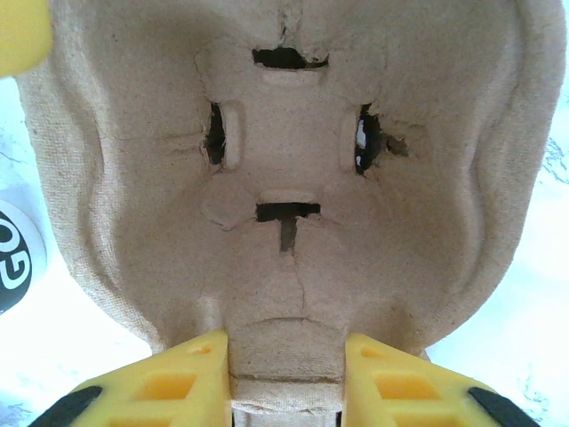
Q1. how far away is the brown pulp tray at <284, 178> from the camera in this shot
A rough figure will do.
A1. 11 cm

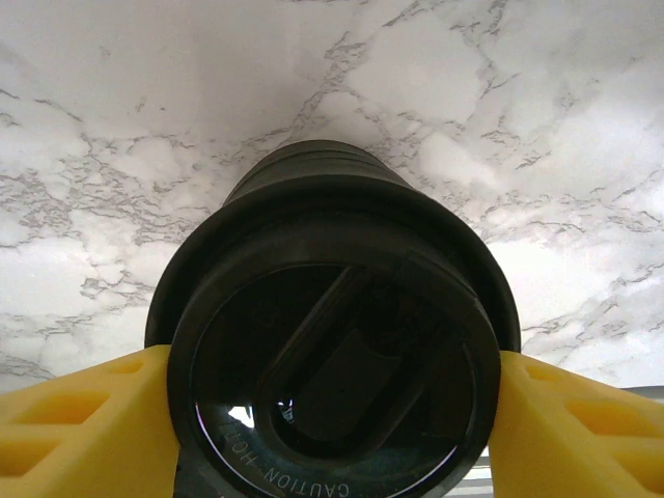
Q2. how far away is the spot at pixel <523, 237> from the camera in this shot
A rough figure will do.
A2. 21 cm

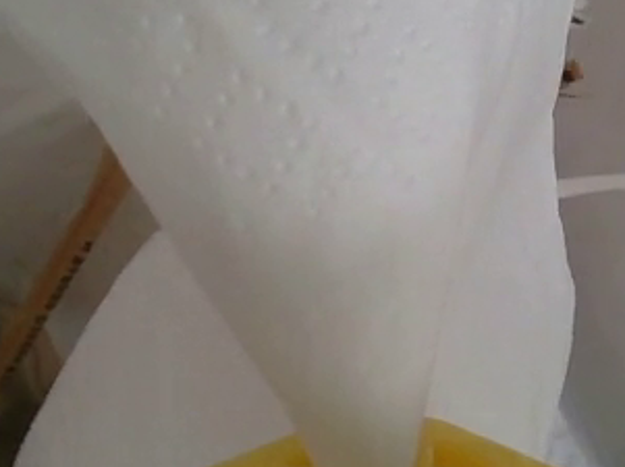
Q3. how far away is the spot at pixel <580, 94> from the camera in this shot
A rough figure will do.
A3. 58 cm

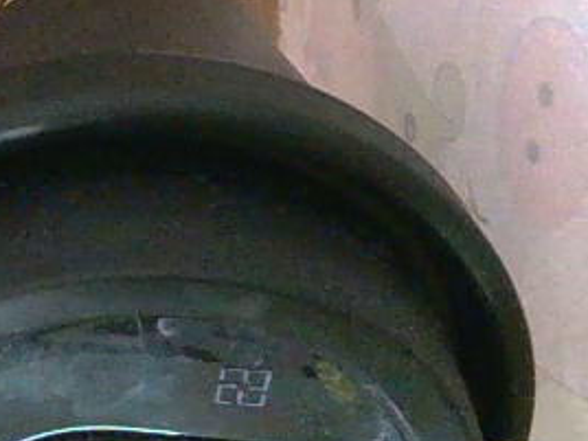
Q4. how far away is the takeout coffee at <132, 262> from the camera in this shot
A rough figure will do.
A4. 7 cm

